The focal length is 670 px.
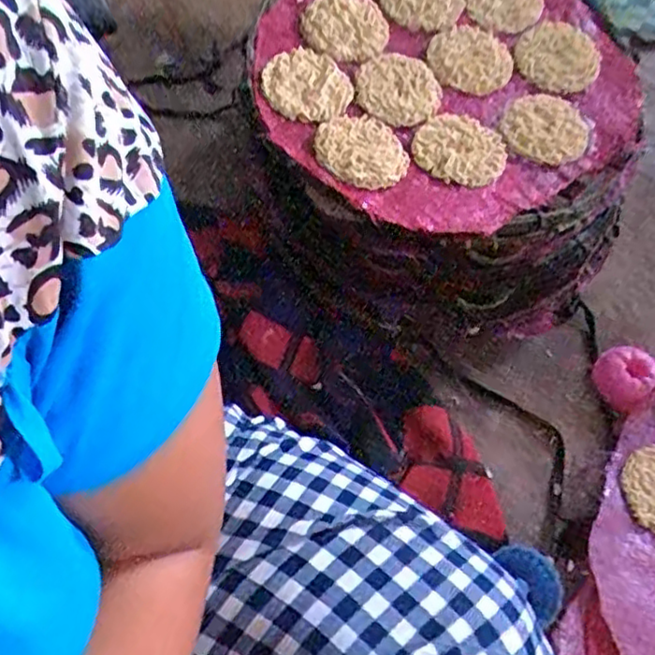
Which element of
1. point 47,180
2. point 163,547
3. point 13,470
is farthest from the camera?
point 163,547

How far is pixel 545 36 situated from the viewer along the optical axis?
2.076 ft

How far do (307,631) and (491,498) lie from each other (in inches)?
11.04

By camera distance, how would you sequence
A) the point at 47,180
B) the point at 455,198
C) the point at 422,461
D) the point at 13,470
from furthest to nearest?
the point at 422,461 > the point at 455,198 > the point at 13,470 > the point at 47,180

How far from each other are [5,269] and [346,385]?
1.528ft

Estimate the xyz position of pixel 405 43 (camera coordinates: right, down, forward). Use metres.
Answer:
(0.072, -0.262, 0.620)

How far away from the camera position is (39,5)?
0.588 feet

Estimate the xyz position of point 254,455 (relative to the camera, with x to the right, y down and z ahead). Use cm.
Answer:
(-4.7, 8.2, 43.2)

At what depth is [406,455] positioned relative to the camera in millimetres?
602

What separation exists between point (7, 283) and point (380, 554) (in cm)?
26.8

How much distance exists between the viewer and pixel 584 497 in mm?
581

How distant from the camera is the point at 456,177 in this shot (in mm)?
554

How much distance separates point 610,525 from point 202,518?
39.4 centimetres

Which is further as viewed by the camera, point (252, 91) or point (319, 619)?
point (252, 91)

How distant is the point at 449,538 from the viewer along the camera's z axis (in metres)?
0.405

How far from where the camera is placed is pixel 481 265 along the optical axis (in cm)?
57.4

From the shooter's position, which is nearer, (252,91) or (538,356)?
(252,91)

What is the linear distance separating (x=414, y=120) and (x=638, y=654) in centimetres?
46.4

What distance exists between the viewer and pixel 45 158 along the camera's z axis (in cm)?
18.0

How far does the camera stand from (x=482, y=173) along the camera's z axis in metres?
0.547

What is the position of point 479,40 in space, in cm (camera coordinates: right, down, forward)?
(13.5, -25.5, 59.7)

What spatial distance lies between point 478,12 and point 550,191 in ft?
0.593

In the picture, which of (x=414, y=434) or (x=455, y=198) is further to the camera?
(x=414, y=434)
